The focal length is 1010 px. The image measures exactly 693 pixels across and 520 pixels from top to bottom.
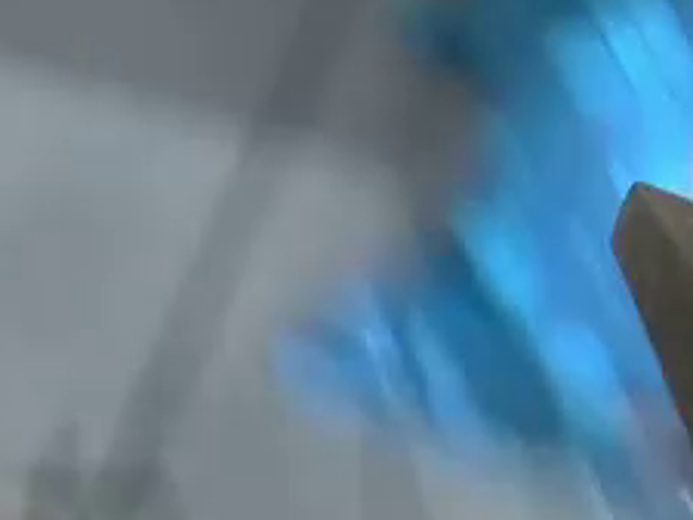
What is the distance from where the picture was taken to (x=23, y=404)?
9.34 inches

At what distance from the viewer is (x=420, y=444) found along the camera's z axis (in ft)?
0.830

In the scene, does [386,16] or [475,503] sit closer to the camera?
[475,503]

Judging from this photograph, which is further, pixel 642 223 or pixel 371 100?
pixel 371 100

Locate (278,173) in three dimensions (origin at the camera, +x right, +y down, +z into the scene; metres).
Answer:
(-0.022, -0.026, 0.306)

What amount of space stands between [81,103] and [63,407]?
0.371 ft

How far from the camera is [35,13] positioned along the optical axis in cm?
33.5

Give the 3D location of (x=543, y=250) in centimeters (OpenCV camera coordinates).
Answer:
(4.3, -0.2, 23.9)

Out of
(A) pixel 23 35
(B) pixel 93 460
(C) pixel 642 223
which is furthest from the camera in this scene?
(A) pixel 23 35

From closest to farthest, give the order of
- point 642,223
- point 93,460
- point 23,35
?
point 642,223, point 93,460, point 23,35

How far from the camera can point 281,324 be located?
0.883 feet

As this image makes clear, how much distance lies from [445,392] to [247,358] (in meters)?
0.050

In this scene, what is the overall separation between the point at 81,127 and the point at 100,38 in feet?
0.149

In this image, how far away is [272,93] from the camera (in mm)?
331

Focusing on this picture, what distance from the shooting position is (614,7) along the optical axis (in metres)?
0.232

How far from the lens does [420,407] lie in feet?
0.836

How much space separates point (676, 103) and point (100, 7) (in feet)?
0.663

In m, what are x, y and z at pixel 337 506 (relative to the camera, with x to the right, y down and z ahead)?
(-0.003, 0.058, 0.238)

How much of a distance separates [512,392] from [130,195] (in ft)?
0.395

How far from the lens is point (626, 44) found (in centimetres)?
23.0

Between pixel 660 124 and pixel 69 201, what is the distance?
0.157 metres

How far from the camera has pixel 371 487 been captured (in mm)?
243

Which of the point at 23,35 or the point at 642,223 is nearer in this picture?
the point at 642,223
